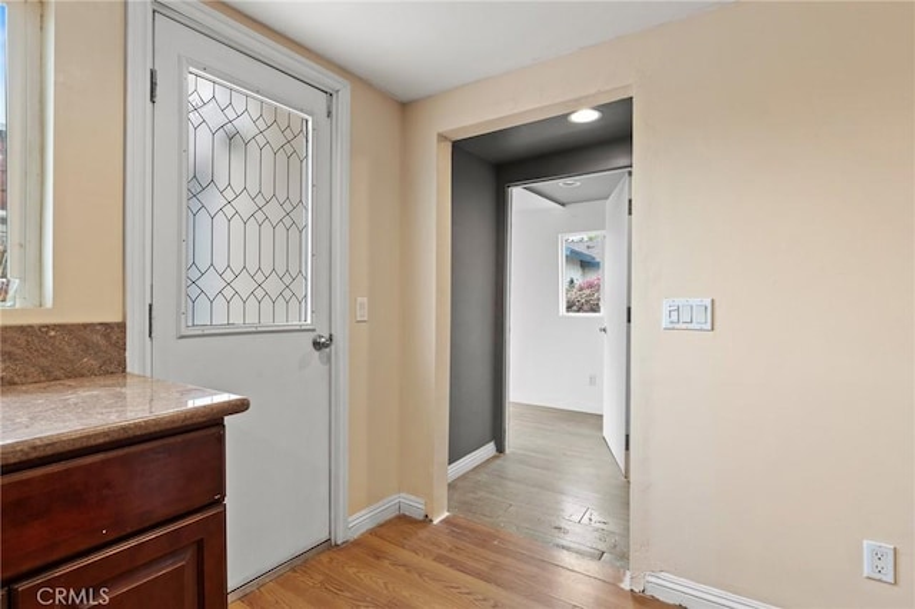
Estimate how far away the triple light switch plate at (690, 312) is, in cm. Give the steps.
Opposite edges: (662, 314), (712, 314)
Physical size ≈ 19.0 cm
Size in pixels = 712 - 662 = 50 px
Focal length ≈ 460 px
Depth = focal length * physical size / size in pixels = 460 * 19.0 / 50 = 174.8 cm
